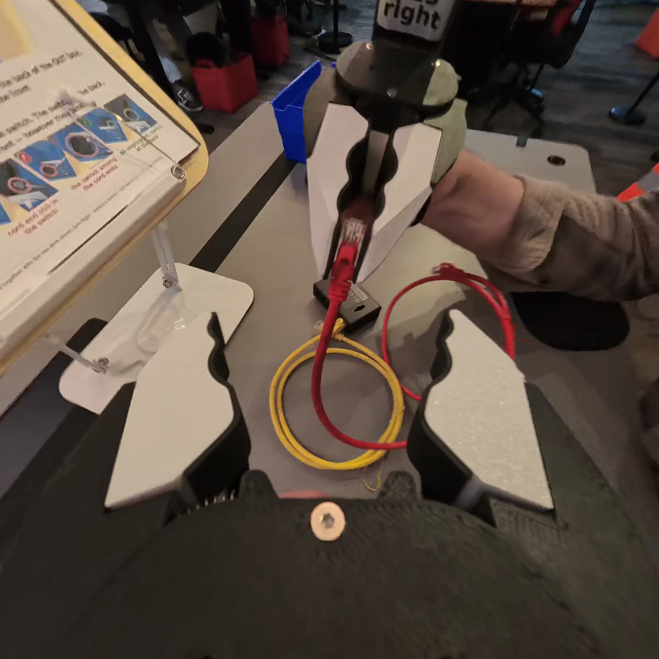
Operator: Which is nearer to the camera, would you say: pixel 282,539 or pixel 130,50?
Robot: pixel 282,539
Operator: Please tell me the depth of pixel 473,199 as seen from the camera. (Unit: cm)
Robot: 26.4 cm
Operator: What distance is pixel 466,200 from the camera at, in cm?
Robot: 26.3 cm
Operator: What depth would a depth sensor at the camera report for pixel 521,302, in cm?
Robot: 37.9 cm
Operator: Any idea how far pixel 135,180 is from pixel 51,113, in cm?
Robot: 6.7 cm
